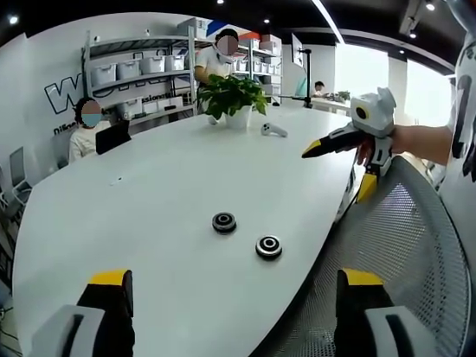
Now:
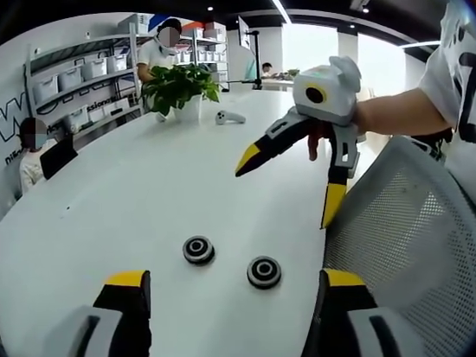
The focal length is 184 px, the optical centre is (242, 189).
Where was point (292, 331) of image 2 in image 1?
[278, 297]
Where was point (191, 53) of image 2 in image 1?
[247, 62]
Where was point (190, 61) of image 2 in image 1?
[246, 71]
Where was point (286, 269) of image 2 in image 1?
[287, 246]
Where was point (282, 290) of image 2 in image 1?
[281, 261]
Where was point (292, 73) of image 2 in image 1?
[343, 95]
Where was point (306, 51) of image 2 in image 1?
[358, 74]
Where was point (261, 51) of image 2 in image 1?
[314, 70]
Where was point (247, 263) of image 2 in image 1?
[257, 237]
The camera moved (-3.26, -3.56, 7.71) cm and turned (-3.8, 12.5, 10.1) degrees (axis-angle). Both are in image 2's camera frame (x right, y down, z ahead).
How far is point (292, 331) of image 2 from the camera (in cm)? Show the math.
Match in image 1: (278, 297)
Lens distortion: too large to triangulate
Depth: about 15.6 cm
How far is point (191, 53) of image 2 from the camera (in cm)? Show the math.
Match in image 1: (247, 62)
Lens distortion: too large to triangulate
Depth: about 268.4 cm
